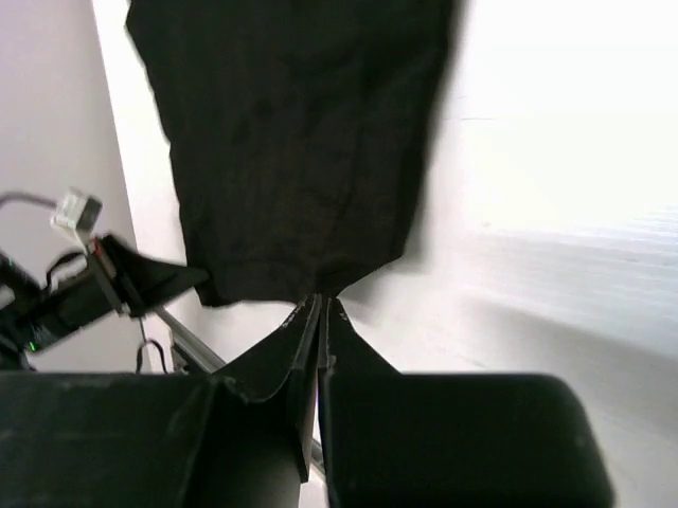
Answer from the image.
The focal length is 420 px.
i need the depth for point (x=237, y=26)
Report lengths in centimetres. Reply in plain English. Point (x=237, y=26) sits 33.3 centimetres from the camera.
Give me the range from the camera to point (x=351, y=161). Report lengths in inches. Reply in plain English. The distance from the camera to point (x=351, y=161) is 10.4 inches.
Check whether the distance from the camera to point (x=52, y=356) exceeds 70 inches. no
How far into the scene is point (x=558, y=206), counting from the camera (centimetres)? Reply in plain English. The camera is separated from point (x=558, y=206) by 18.0 centimetres.
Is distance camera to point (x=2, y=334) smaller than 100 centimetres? yes
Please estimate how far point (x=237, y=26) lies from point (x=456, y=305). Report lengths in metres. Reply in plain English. Measured in 3D, the distance from point (x=237, y=26) to point (x=456, y=305) is 0.279 metres.
